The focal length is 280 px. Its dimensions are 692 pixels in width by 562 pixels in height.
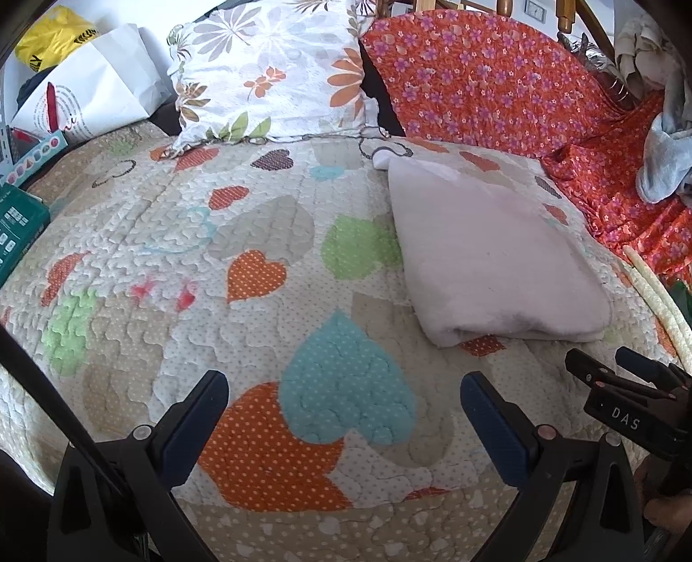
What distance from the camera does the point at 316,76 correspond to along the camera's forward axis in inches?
15.83

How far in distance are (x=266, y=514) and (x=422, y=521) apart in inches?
3.46

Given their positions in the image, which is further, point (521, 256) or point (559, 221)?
point (559, 221)

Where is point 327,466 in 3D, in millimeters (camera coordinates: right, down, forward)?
(-10, 103, 127)

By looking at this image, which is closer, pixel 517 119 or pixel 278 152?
pixel 278 152

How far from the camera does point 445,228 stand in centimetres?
21.7

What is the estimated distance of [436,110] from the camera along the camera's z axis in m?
0.52

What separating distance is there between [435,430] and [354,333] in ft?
0.28

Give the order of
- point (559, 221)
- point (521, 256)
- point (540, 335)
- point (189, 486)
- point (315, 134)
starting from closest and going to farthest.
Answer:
point (189, 486)
point (540, 335)
point (521, 256)
point (559, 221)
point (315, 134)

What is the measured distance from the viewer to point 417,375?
6.57 inches

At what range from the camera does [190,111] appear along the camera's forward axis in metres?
0.41

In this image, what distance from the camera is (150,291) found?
0.658 feet

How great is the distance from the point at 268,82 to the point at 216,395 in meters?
0.52

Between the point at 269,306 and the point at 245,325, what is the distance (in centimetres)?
2.4

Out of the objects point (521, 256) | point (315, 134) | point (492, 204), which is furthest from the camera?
point (315, 134)

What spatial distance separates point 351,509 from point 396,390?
0.08 metres

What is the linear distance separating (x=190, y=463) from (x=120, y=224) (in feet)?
1.14

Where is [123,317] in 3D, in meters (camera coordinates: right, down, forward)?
(-0.189, 0.029, 0.175)

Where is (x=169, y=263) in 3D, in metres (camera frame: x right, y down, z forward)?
(-0.175, -0.019, 0.231)

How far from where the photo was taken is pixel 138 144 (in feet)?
1.61

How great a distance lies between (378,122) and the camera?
21.30 inches

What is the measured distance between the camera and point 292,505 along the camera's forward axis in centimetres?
11.2

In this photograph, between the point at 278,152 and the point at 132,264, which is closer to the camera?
the point at 132,264
